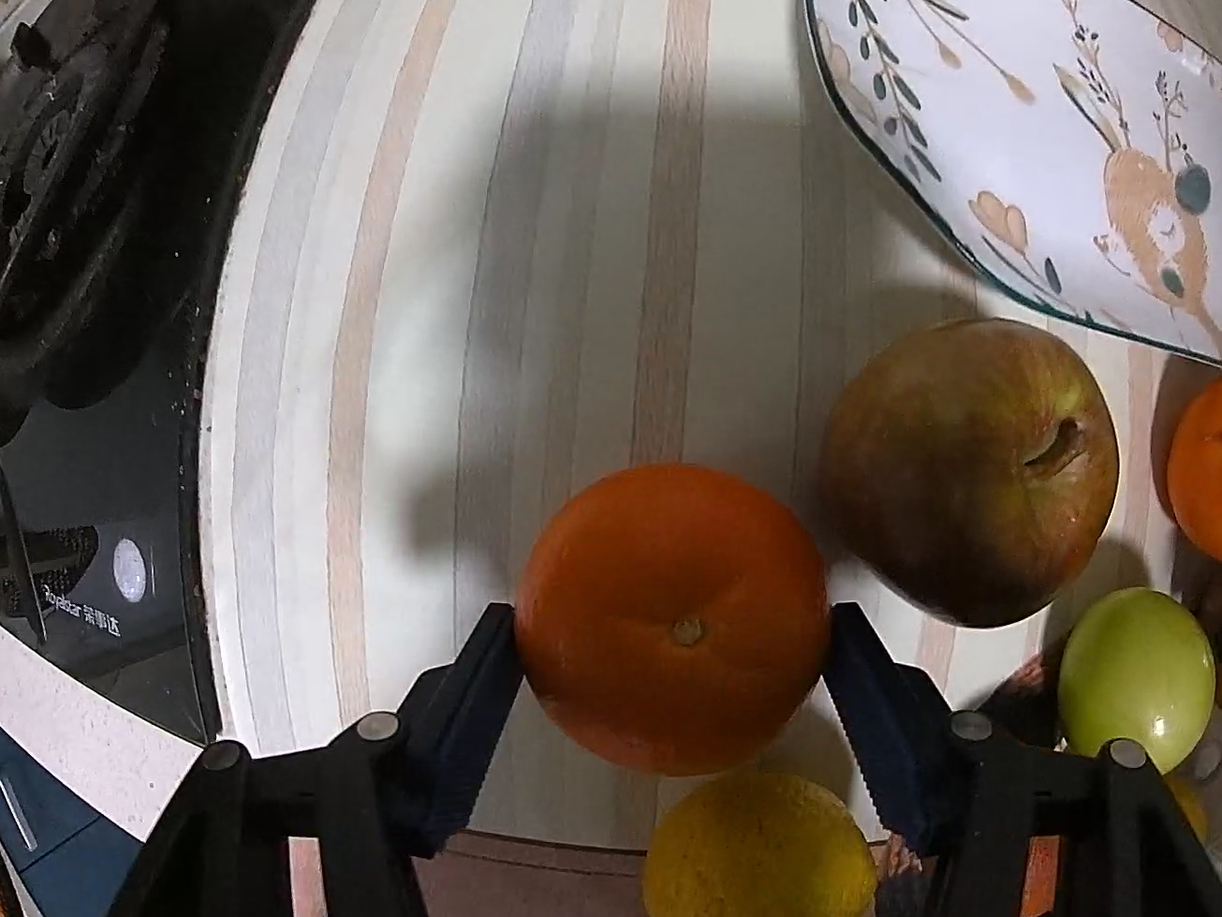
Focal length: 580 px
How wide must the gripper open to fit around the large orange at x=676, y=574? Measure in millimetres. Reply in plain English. In reality, the large orange at x=676, y=574 is 57 millimetres wide.
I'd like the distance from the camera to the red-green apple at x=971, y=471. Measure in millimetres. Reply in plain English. The distance from the camera to the red-green apple at x=971, y=471 is 88 millimetres.
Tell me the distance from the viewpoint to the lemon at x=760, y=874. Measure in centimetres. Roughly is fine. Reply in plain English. In this image, the depth of the lemon at x=760, y=874 is roughly 10 centimetres.
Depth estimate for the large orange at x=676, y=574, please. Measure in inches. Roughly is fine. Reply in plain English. In camera coordinates, the large orange at x=676, y=574 has a depth of 4 inches.
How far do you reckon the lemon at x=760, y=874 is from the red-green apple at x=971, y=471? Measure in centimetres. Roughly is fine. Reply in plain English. A straight line from the lemon at x=760, y=874 to the red-green apple at x=971, y=471 would be 9 centimetres long.
